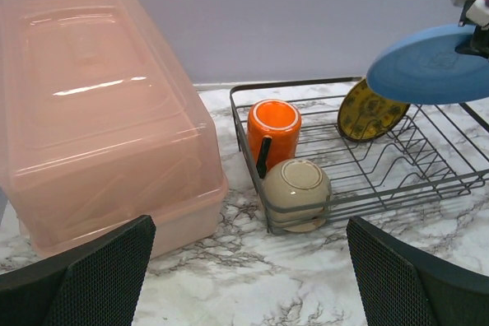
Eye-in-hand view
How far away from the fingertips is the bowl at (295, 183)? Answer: Around 296 mm, I'd say.
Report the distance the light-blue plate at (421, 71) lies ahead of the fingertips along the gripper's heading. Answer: 319 mm from the fingertips.
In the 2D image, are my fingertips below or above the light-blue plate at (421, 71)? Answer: The fingertips appear below the light-blue plate at (421, 71) in the 2D image.
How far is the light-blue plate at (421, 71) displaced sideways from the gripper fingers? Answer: 224 mm to the right to line up with the light-blue plate at (421, 71).
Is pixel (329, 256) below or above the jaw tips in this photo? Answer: In the photo, pixel (329, 256) is below the jaw tips.
